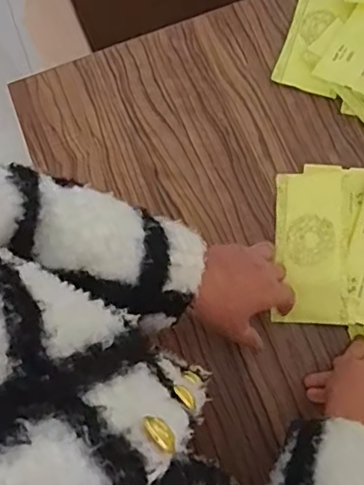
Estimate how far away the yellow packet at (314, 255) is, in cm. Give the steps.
Endpoints: (309, 171), (309, 324)
Real size ≈ 17.5 cm
Size in the image = 324 - 171 = 153 px
Focal length ≈ 530 px
Depth = focal length * real size / size in the image = 530 * 17.5 / 153 = 60.6 cm
